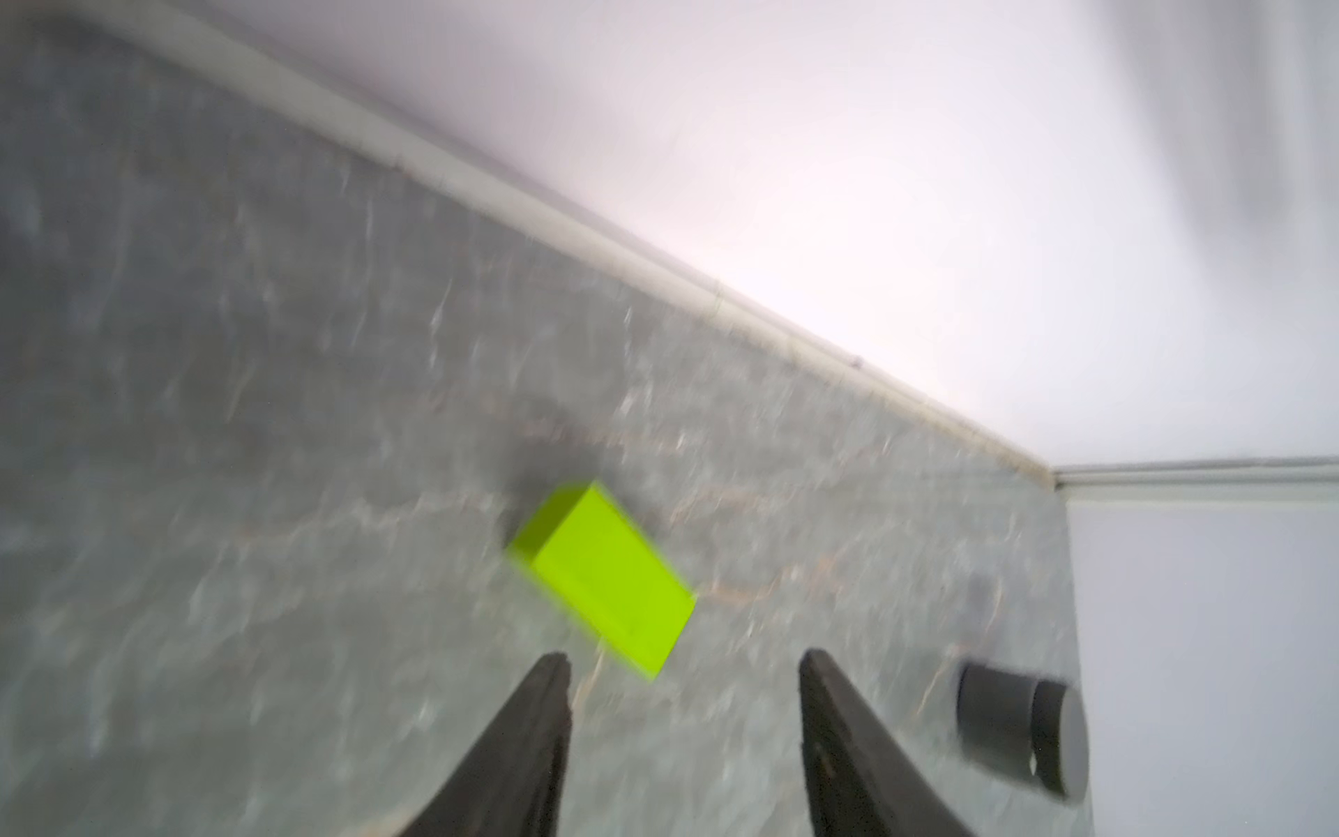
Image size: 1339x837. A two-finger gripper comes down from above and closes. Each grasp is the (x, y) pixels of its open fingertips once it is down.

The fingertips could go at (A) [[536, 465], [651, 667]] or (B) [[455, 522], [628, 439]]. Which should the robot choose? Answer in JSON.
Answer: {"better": "A", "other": "slips"}

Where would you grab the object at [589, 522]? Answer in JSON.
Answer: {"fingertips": [[545, 644], [634, 515]]}

